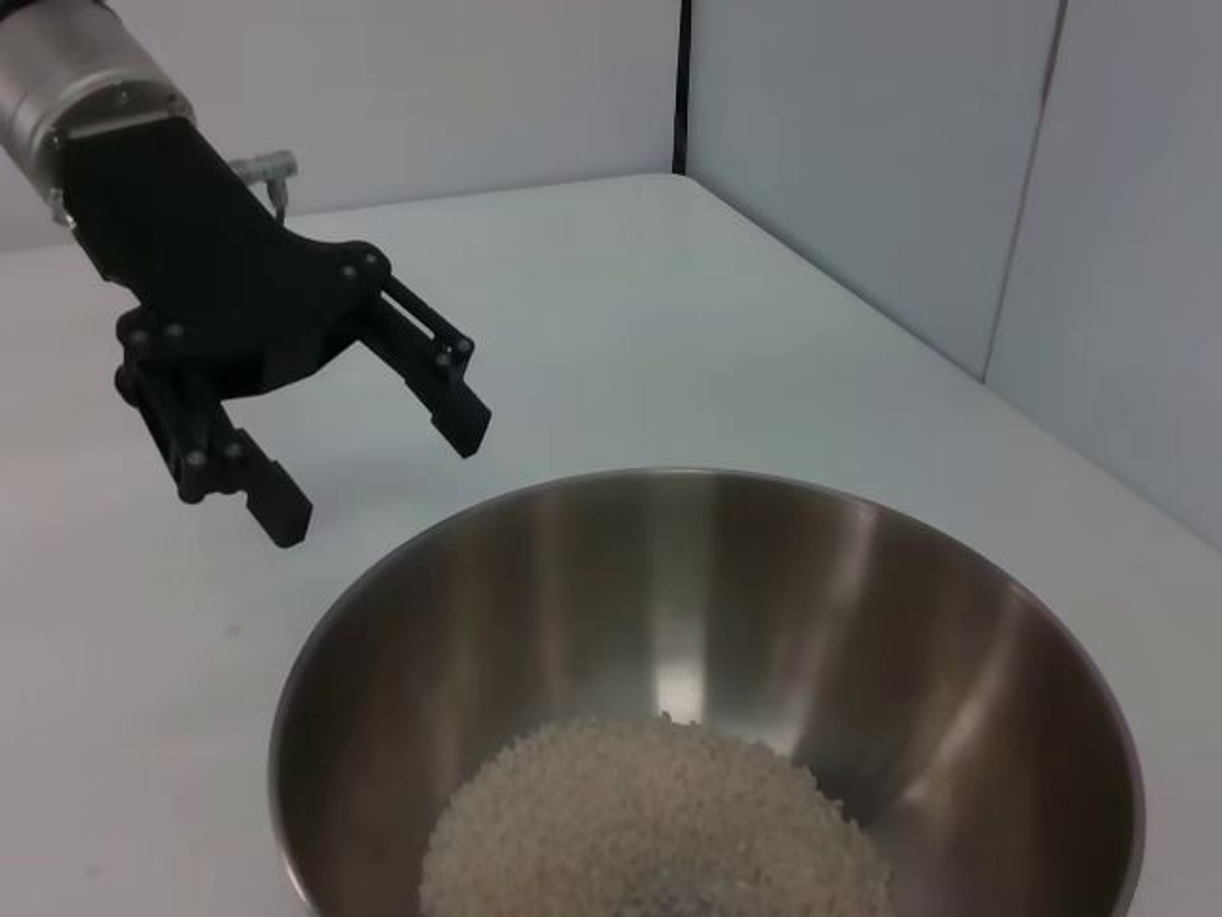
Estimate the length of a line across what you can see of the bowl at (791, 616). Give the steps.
Real span ≈ 21.5 cm
Edge pixels: (285, 693), (1108, 693)
Apparent span = 1108 - 285 = 823 px
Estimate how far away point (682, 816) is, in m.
0.371
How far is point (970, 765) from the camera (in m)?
0.348
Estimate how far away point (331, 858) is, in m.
0.296
